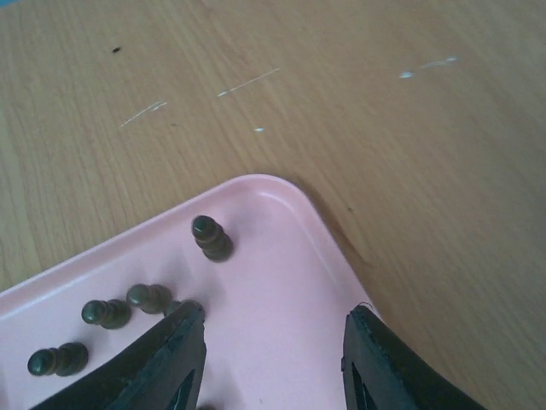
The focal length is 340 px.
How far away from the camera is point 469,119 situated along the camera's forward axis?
209 mm

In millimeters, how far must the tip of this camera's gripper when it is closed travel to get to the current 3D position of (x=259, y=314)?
82

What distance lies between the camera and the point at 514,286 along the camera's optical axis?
0.171 meters

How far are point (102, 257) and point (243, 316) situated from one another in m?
0.085

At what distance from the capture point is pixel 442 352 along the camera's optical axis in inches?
6.39

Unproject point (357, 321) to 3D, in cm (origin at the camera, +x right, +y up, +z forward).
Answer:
(2.0, -2.8, 8.0)

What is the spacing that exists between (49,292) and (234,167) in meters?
0.125

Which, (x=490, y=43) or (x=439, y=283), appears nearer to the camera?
(x=439, y=283)

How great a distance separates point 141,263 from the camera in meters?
0.187

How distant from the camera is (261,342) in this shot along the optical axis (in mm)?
168

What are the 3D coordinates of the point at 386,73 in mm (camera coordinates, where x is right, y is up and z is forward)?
(77, 89, 226)

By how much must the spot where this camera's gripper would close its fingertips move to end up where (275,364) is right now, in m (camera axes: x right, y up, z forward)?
(0.000, -0.045, 0.069)

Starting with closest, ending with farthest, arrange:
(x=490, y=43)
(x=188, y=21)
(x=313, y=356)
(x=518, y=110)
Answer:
(x=313, y=356)
(x=518, y=110)
(x=490, y=43)
(x=188, y=21)

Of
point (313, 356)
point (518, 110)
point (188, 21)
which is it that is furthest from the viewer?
point (188, 21)

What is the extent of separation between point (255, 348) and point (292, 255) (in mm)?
51

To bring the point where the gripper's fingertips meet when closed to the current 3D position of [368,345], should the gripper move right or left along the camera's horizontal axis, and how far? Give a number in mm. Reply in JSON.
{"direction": "right", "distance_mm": 19}

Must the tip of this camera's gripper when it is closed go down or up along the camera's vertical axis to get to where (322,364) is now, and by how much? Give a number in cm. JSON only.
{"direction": "down", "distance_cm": 4.4}

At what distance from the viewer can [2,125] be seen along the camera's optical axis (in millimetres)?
235

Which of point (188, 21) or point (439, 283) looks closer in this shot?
point (439, 283)

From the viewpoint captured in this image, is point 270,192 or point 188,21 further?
point 188,21

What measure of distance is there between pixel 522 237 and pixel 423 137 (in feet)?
0.254

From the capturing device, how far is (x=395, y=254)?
0.182 metres

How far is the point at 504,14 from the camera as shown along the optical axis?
9.33 inches

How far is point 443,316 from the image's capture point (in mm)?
168

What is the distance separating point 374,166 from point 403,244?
49mm

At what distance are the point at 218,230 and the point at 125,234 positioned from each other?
0.197ft

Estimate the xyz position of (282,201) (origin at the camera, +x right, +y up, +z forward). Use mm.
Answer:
(5, 2, 193)
